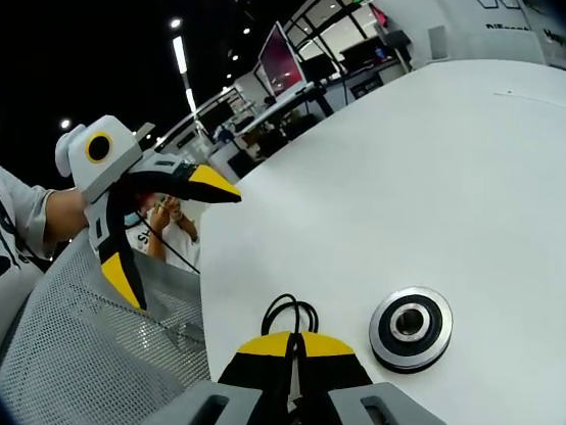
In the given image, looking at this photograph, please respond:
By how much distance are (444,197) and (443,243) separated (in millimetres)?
49

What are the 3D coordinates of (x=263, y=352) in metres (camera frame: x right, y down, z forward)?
(-0.009, 0.058, 0.075)

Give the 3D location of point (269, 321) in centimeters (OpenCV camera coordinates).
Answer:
(-1.1, 8.2, 14.9)

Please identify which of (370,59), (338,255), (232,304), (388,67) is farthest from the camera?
(370,59)

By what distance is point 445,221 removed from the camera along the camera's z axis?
12.4 centimetres

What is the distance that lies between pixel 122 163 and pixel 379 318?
9.64 inches

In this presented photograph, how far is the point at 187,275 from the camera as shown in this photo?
11.33 inches

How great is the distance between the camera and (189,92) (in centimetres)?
356.3

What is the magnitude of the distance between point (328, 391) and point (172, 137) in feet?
16.81

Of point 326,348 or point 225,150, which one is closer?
point 326,348

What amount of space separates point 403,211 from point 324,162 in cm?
19.6

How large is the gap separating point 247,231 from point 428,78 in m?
0.68

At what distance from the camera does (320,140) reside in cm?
45.1

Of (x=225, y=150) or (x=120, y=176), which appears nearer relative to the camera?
(x=120, y=176)

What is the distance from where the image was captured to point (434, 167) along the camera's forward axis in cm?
17.4

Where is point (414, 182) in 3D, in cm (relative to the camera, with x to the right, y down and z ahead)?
(12.4, -3.1, 17.7)

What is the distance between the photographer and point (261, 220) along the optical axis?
29.9 cm

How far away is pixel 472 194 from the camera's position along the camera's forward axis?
4.80 inches

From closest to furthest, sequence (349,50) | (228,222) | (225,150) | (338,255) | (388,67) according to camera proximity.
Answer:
(338,255) < (228,222) < (388,67) < (349,50) < (225,150)

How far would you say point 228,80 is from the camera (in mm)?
4133

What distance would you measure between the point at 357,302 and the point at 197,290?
228 millimetres

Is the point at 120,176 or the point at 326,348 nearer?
the point at 326,348

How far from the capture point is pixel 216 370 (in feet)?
0.45
